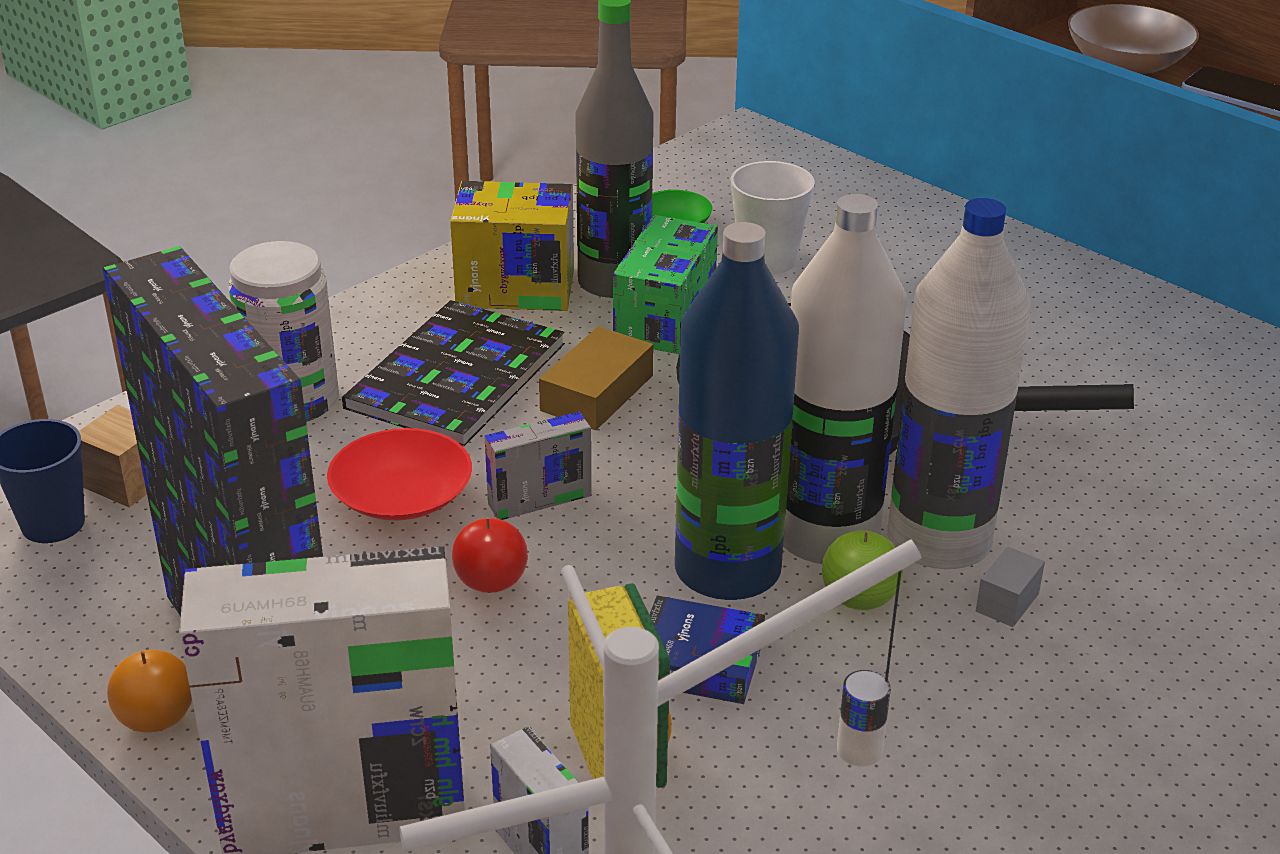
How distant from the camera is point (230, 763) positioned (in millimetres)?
1125

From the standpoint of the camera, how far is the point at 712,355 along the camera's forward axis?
1.268 metres

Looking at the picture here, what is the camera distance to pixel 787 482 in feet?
4.494

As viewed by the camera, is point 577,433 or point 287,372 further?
point 577,433

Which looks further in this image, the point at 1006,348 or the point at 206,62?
the point at 206,62

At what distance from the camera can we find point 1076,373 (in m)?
1.667

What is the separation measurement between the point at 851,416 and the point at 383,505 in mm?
413

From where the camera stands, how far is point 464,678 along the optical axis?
132.2cm

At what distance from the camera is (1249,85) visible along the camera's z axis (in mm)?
2264

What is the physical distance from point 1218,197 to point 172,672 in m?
1.098

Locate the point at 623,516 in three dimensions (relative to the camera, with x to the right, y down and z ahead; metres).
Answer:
(-0.014, 0.076, 1.484)

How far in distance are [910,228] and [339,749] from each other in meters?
1.000

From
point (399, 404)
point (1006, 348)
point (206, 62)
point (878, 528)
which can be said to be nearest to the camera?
point (1006, 348)

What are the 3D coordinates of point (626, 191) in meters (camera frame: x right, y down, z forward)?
(-0.013, -0.230, 1.703)

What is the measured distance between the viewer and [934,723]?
1.288 metres

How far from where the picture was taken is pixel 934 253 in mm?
1851

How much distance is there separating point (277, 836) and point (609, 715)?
0.377 metres
